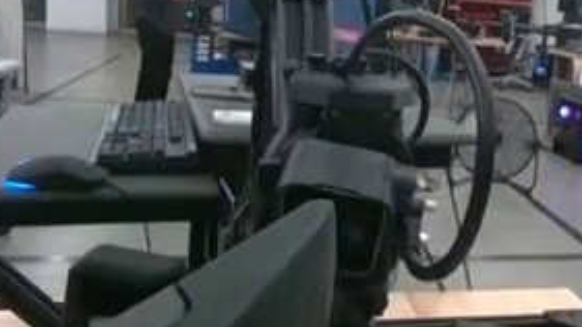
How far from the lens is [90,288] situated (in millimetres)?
310

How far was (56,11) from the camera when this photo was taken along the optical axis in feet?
19.79

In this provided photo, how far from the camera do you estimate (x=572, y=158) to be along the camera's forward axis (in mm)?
5274

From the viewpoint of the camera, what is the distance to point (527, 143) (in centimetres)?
501.0

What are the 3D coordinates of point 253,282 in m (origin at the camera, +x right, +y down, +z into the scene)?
(-0.004, 0.013, 0.079)

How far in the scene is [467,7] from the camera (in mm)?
5429

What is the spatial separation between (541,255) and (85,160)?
9.574 feet

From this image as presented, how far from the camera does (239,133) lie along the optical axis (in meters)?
1.12

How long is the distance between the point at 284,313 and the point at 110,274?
0.24 meters

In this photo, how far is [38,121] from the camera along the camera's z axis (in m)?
1.41

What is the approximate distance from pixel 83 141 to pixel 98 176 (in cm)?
21.4

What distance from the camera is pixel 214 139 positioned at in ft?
3.70

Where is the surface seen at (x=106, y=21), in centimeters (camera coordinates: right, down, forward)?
(-151.0, -120.8, 602.7)

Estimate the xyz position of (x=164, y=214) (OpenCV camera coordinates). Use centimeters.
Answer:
(-18.0, 7.3, 107.2)

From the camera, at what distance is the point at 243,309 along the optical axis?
7.3cm

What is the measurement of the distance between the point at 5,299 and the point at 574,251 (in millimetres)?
3350
